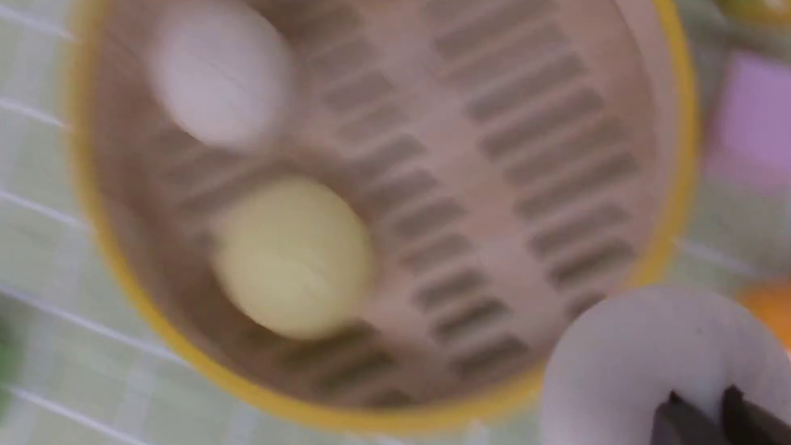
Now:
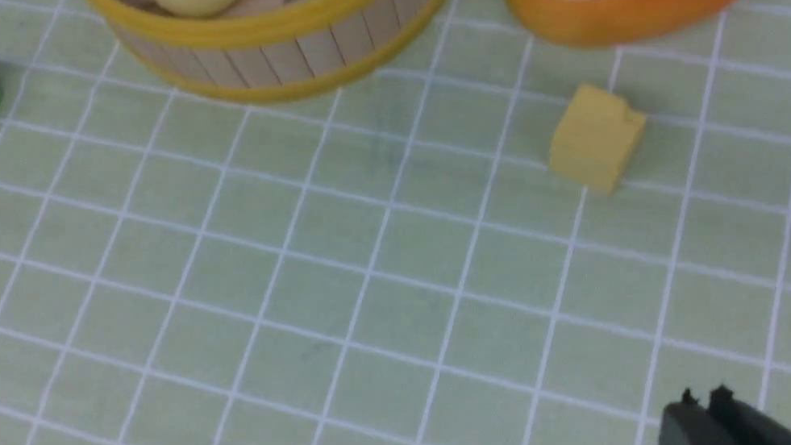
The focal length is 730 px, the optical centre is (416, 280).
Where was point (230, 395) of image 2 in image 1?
out of view
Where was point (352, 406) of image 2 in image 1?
out of view
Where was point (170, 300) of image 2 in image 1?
out of view
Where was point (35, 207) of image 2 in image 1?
out of view
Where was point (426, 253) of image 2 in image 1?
out of view
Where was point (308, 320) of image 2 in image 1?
out of view
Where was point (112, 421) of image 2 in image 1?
out of view
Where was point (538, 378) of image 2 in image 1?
out of view
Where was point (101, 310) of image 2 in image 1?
out of view
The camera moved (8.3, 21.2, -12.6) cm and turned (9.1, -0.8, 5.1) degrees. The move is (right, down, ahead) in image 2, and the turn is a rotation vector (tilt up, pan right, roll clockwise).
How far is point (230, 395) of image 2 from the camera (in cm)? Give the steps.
Same point in image 1: out of view, so can't triangulate
Depth by eye ≈ 37.0 cm
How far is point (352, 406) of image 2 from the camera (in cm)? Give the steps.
Same point in image 1: out of view, so can't triangulate
Depth by eye ≈ 35.8 cm
